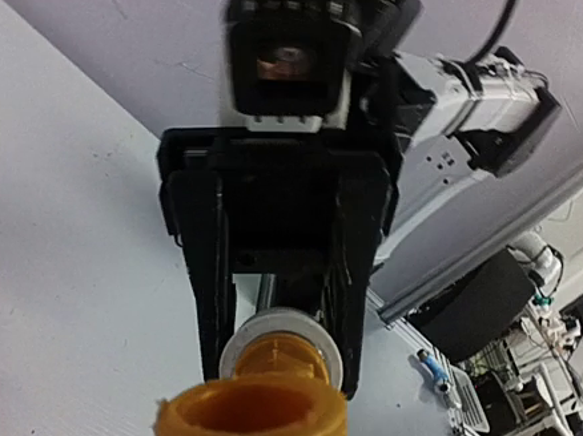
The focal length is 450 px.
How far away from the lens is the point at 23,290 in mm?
353

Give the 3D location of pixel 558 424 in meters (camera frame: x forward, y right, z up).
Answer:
(1.178, 0.862, -0.659)

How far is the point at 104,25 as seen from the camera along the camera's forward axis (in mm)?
644

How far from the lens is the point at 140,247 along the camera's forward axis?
515mm

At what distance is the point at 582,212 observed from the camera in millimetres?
4522

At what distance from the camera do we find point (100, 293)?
42.4 centimetres

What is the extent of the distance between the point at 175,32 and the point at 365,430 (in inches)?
25.98

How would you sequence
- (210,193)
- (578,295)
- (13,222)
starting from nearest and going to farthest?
1. (210,193)
2. (13,222)
3. (578,295)

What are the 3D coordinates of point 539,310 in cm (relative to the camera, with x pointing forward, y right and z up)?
(271.0, 168.2, -61.3)

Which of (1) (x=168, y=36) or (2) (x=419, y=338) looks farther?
(2) (x=419, y=338)

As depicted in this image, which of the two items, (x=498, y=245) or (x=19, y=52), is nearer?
(x=19, y=52)

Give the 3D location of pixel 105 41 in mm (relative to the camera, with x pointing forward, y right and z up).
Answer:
(656, -300, 287)

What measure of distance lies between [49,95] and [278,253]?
516 millimetres

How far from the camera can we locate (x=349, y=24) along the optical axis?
118mm

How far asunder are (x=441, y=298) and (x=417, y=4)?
1.267m

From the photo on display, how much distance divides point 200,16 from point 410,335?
76.4 centimetres

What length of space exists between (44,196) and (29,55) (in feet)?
0.915

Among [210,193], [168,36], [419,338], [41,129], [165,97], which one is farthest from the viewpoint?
[419,338]

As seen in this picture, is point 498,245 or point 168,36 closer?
point 168,36

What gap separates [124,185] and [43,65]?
0.775ft

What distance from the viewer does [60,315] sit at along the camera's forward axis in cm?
37.0

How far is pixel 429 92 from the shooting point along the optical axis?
31.4 cm

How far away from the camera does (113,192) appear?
0.537 metres
